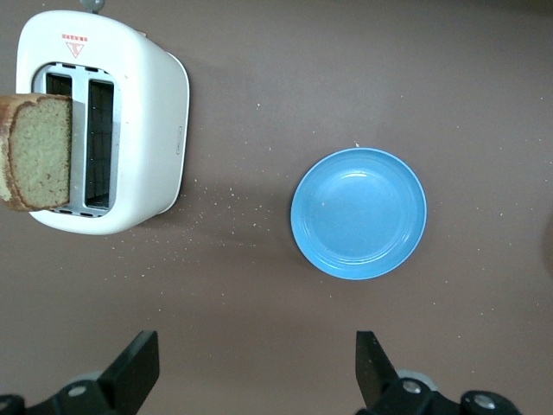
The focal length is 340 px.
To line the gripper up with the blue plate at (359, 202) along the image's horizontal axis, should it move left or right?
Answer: right
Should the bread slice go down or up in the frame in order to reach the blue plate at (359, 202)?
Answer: down
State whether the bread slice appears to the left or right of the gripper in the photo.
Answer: left
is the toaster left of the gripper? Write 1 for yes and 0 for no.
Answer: 1
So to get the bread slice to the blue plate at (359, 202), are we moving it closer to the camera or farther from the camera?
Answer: farther
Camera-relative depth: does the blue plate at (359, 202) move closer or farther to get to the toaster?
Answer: closer
